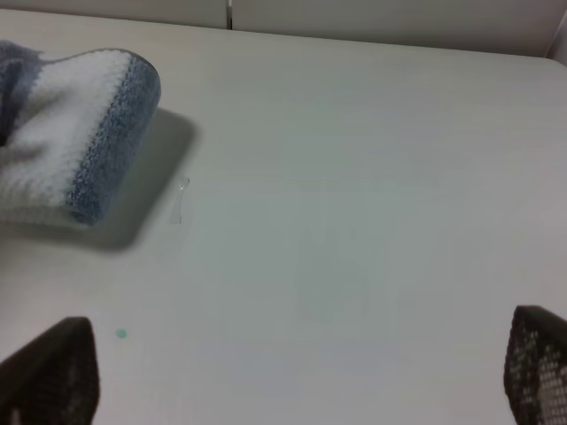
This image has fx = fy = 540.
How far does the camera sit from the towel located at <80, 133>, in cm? 43.2cm.
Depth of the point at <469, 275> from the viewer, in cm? 44.7cm.
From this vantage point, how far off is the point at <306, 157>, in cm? 53.4cm.
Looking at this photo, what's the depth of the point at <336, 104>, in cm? 59.2cm.
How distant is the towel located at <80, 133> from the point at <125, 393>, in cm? 20.3cm.
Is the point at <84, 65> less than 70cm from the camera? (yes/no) Yes.
